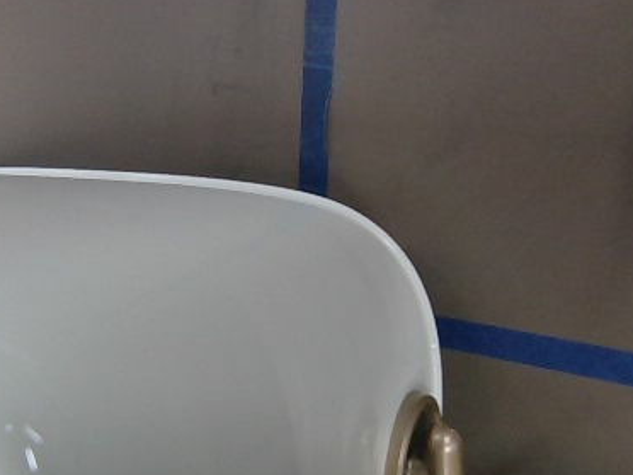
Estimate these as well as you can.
Input: What's the difference between how far the small gold knob at (436, 469) is and how far the point at (116, 332) is from the camera, in centimetres? Reply in plain English.
Output: My estimate is 6.4 cm.
Input: The point at (259, 434) or the point at (492, 264): which one is farther away from the camera? Reply in plain English.
Output: The point at (492, 264), I'd say.
Input: What's the range from the camera to the point at (94, 101), in centimetres? Reply in plain English.
Output: Its depth is about 27.6 cm.
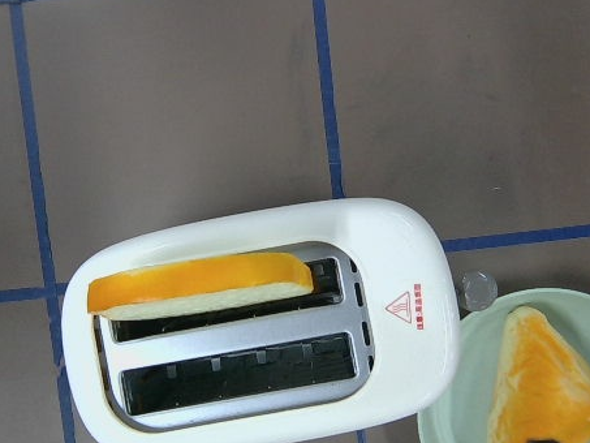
Input: The point at (16, 442) or the small lever at (474, 291): which one is farther away from the camera? Reply in plain English.
Output: The point at (16, 442), I'd say.
Input: What's the range from the camera to the point at (292, 130), in centimetres? Reply in plain English.
Output: Its depth is about 48.5 cm.
